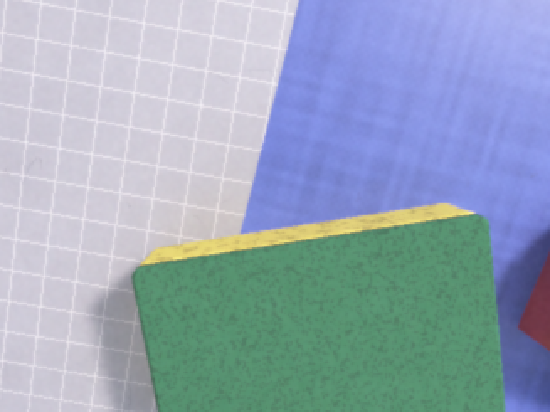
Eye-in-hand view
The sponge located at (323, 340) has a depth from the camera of 18 centimeters.
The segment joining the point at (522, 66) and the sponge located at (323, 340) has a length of 11 centimeters.
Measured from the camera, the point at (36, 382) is 22 centimeters away.
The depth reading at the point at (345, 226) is 20 centimeters.
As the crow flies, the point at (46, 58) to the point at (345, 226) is 11 centimeters.
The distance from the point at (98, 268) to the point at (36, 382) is 5 centimeters.
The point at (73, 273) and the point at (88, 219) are 2 centimeters apart.
